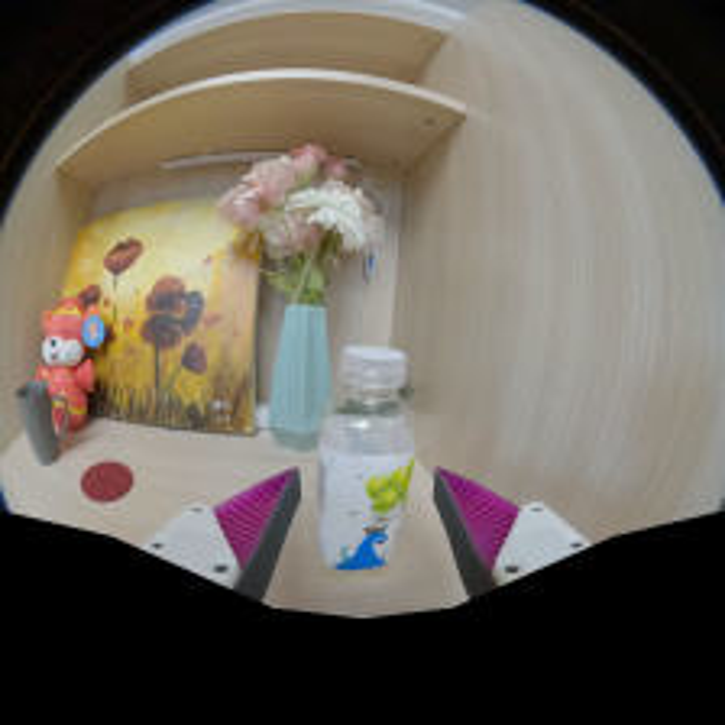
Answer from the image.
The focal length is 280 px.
Q1. Figure out whether point column 477, row 393 or point column 360, row 124 is nearer the camera. Reply in plain English.
A1. Between point column 477, row 393 and point column 360, row 124, the nearer to the camera turns out to be point column 477, row 393.

Q2. distance camera point column 215, row 487
Reply in plain English.
A2. The image puts point column 215, row 487 at a depth of 27.1 cm.

Q3. I want to know how far point column 215, row 215 is from the camera. Reply in plain English.
A3. Point column 215, row 215 sits 38.7 cm from the camera.

